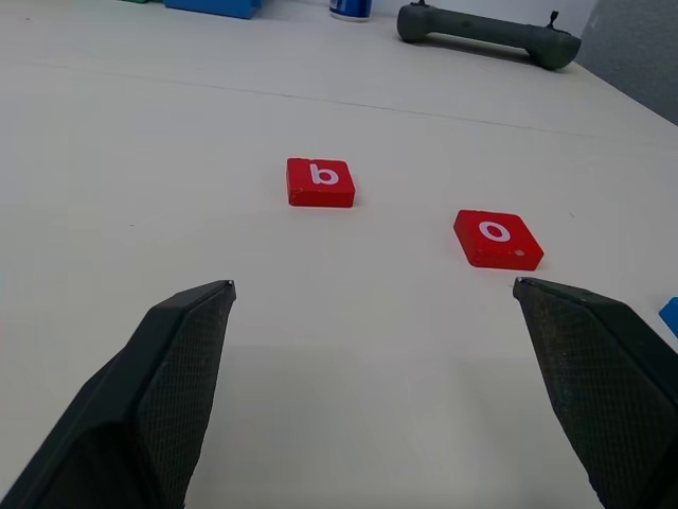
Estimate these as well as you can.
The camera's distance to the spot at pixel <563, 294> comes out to eight centimetres.
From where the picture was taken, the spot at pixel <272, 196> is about twenty-two centimetres away.
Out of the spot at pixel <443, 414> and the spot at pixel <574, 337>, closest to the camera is the spot at pixel <574, 337>.
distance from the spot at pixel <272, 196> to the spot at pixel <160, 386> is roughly sixteen centimetres
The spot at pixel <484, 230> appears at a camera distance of twenty centimetres.
